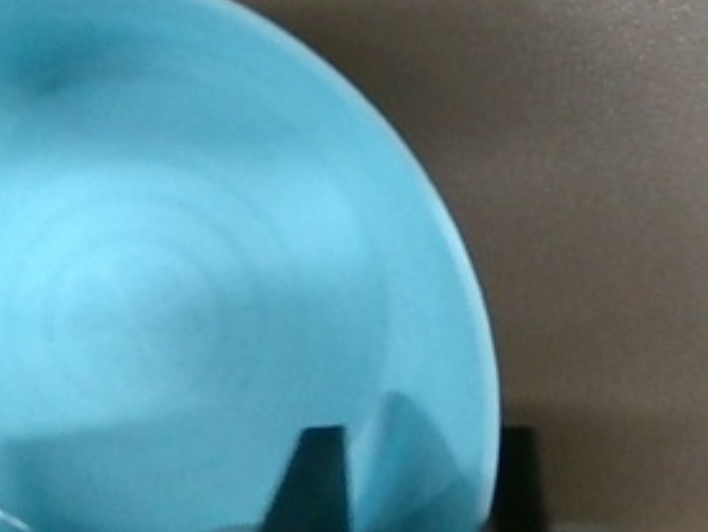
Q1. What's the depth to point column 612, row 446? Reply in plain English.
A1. The z-distance from the camera to point column 612, row 446 is 7.0 inches.

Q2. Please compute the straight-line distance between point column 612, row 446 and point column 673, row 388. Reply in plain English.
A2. The segment joining point column 612, row 446 and point column 673, row 388 has a length of 0.6 inches.

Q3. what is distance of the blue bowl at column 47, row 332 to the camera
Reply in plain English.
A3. The picture puts the blue bowl at column 47, row 332 at a depth of 7.1 inches.

